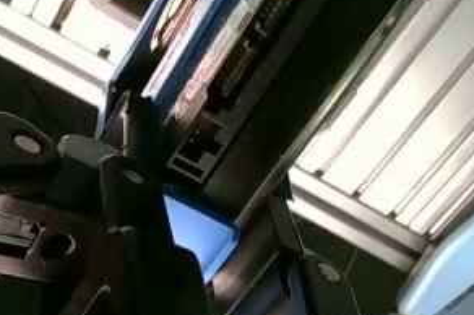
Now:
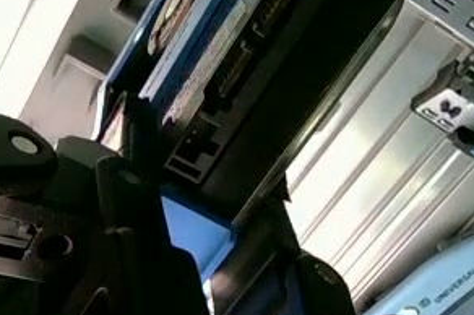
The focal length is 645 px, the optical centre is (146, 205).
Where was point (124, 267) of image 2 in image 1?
on the gripper
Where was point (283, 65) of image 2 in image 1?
moved
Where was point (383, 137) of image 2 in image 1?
out of view
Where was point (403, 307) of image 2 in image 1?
out of view
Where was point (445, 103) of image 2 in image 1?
out of view
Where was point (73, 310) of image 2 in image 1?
on the gripper
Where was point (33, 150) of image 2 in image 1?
on the gripper
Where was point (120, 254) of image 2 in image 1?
on the gripper
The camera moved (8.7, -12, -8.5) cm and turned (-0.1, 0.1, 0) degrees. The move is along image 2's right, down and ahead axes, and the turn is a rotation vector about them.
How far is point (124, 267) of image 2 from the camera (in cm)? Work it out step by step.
In image 1: it moves with the camera, so can't triangulate
Depth ≈ 9.1 cm
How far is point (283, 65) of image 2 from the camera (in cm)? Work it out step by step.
In image 1: it moved, so can't triangulate
Depth ≈ 12.9 cm
